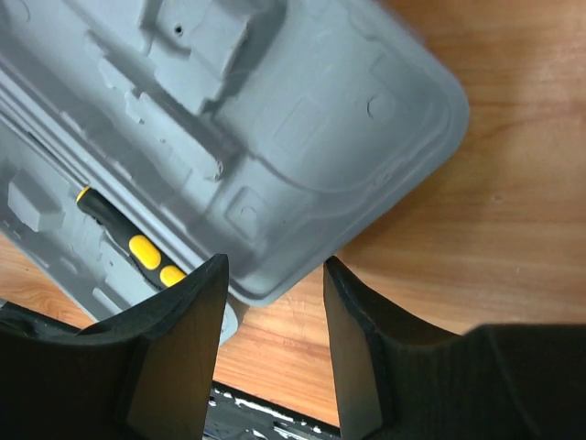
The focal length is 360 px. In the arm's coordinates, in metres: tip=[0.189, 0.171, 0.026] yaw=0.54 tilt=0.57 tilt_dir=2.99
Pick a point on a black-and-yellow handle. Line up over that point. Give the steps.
Black-and-yellow handle: pixel (157, 268)
Going straight down, the gripper lands at: (274, 264)
Gap right in the picture ≈ -0.057 m
Gap up in the picture ≈ -0.013 m
Picture right, in the arm's axes = (cos(yaw), sin(yaw)) = (cos(0.54), sin(0.54)) = (0.858, 0.514)
Picture up, in the arm's axes = (-sin(yaw), cos(yaw)) = (-0.514, 0.858)
Move = gap right × picture right + gap up × picture up = -0.057 × (0.858, 0.514) + (-0.013) × (-0.514, 0.858) = (-0.042, -0.040) m
Goal = tip + move = (0.189, 0.171) + (-0.042, -0.040) = (0.147, 0.131) m
Length of the move = √((-0.042)² + (-0.040)²) = 0.058 m
Already lined up (within 0.02 m)? 0.058 ≥ 0.02, so no
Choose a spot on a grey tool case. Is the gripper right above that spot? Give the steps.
Grey tool case: pixel (251, 130)
Going straight down, the gripper lands at: (274, 264)
Gap right in the picture ≈ -0.014 m
Gap up in the picture ≈ 0.053 m
Picture right, in the arm's axes = (cos(yaw), sin(yaw)) = (cos(0.54), sin(0.54)) = (0.858, 0.514)
Picture up, in the arm's axes = (-sin(yaw), cos(yaw)) = (-0.514, 0.858)
Move = gap right × picture right + gap up × picture up = -0.014 × (0.858, 0.514) + 0.053 × (-0.514, 0.858) = (-0.039, 0.038) m
Goal = tip + move = (0.189, 0.171) + (-0.039, 0.038) = (0.150, 0.209) m
Length of the move = √((-0.039)² + 0.038²) = 0.054 m
Lined up (within 0.02 m)? 0.054 ≥ 0.02, so no
